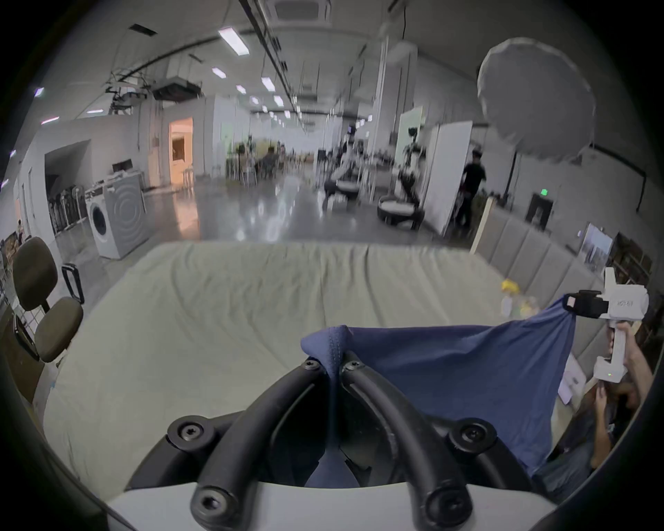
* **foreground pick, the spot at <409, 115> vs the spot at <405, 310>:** The spot at <405, 310>
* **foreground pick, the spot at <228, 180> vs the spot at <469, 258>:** The spot at <469, 258>
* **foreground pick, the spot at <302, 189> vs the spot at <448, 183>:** The spot at <448, 183>
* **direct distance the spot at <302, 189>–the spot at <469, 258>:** 4.32 meters
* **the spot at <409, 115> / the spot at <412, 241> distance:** 2.93 meters
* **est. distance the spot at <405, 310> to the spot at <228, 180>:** 6.48 meters
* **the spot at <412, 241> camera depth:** 2.49 meters
